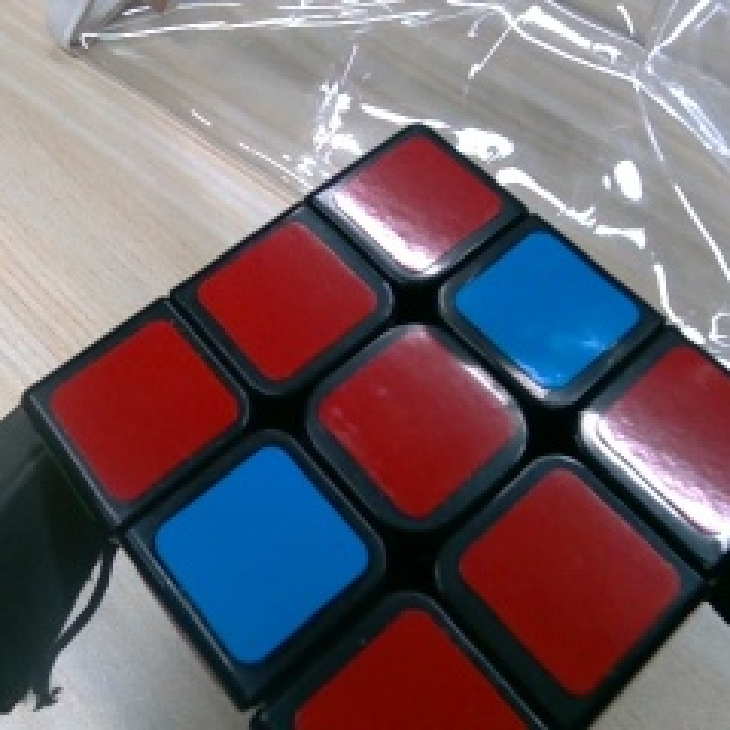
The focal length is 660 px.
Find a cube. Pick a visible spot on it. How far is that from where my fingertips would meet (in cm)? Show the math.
Where the fingertips would meet: at (376, 403), depth ≈ 11.2 cm
Cube: at (412, 427), depth ≈ 5.6 cm
Forward = object depth − fingertip depth = 5.6 − 11.2 = -5.6 cm
Right of the fingertips ≈ -0.1 cm
Down from the fingertips ≈ -0.1 cm
Straight-line distance = √(forward² + right² + down²) = √((-5.6)² + (-0.1)² + (-0.1)²) = 5.6 cm
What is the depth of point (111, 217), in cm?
16.8
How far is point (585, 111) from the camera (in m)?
0.178
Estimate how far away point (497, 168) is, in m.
0.170
